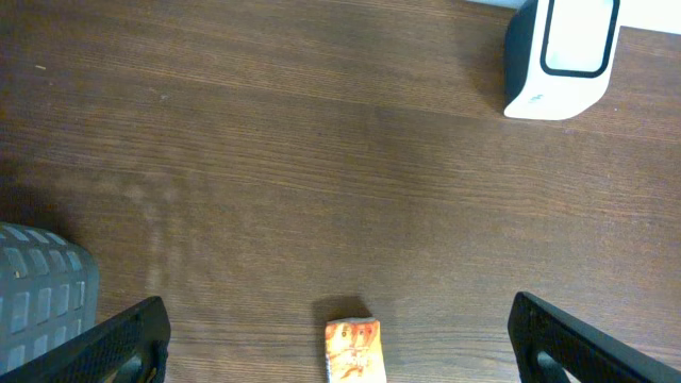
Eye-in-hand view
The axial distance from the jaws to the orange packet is seventeen centimetres.
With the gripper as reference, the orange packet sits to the right.
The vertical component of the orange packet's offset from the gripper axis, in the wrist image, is nineteen centimetres down.
